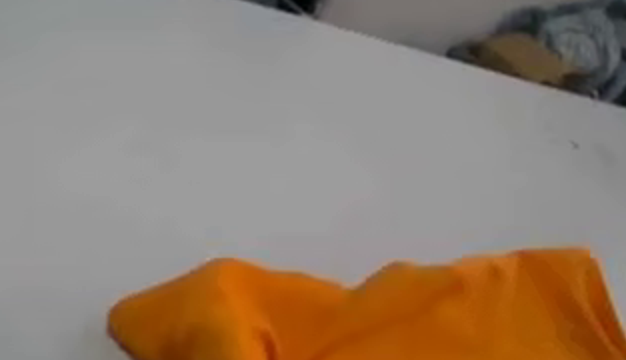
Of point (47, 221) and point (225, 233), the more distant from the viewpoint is point (225, 233).
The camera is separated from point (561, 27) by 265.0 centimeters.
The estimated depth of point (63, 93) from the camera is 35.8 centimeters.
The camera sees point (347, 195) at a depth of 40.9 centimeters.
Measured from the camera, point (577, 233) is 52.9 centimeters away.
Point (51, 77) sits 36.6 centimeters from the camera.
